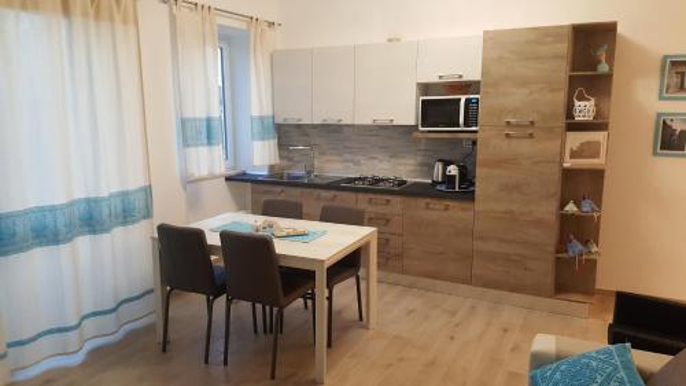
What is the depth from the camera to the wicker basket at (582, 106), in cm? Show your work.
Edge pixels: (583, 87), (583, 120)
Actual span across the line of sight ≈ 23.7 cm
Span in pixels = 120 − 87 = 33 px
Focal length ≈ 490 px
Distance = focal length × actual span / span in pixels = 490 × 23.7 / 33 = 351.9 cm
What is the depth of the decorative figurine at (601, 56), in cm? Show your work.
Edge pixels: (601, 44), (604, 73)
Actual span across the line of sight ≈ 20.8 cm
Span in pixels = √((604 − 601)² + (73 − 44)²) = 29 px
Distance = focal length × actual span / span in pixels = 490 × 20.8 / 29 = 351.4 cm
